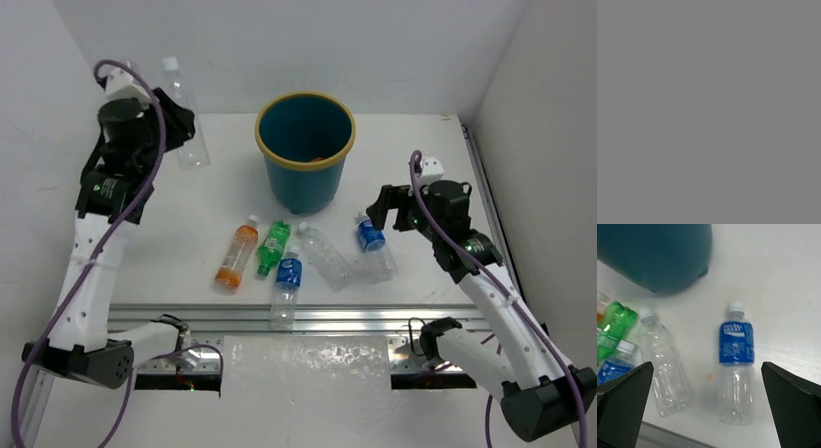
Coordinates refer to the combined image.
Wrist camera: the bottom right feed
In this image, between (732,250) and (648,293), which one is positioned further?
(648,293)

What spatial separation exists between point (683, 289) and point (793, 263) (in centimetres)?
23.1

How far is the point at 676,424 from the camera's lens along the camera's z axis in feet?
1.159

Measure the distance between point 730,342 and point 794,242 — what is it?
0.250 m

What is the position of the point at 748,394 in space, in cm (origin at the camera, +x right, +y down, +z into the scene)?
(7.2, 10.6, 33.3)

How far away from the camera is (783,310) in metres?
0.347

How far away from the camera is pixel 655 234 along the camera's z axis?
0.225 meters

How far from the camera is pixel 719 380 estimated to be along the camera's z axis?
0.350 m

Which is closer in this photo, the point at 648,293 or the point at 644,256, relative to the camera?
the point at 644,256

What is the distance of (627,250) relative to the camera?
0.237 meters

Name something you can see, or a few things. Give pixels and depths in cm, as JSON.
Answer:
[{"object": "blue bottle", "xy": [737, 345], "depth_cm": 29.4}]

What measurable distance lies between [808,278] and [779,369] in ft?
0.976

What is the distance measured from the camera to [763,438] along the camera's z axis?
315 mm

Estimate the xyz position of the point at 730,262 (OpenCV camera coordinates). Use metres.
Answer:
(0.045, -0.158, 0.391)

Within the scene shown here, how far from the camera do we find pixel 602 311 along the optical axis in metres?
0.435

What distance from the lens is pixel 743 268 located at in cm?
38.2

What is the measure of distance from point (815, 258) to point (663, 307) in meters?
0.323
